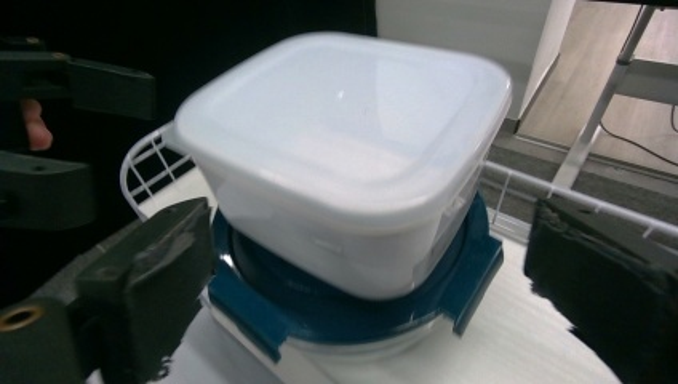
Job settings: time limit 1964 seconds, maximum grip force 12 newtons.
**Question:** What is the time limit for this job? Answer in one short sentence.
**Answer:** The time limit is 1964 seconds.

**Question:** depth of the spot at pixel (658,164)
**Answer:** 1.393 m from the camera.

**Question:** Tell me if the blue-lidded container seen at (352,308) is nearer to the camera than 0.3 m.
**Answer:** Yes

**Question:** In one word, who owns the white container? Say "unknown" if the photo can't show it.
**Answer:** Unknown

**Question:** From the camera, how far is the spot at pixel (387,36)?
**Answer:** Somewhere near 1.701 m.

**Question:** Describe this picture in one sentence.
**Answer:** A white plastic container with a lid sits on top of a round container with a blue clip-on lid, with dark gripper jaws on either side and a white wire rack around them.

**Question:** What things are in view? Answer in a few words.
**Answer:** Two stacked containers, wire basket, dark gripper jaws, cable

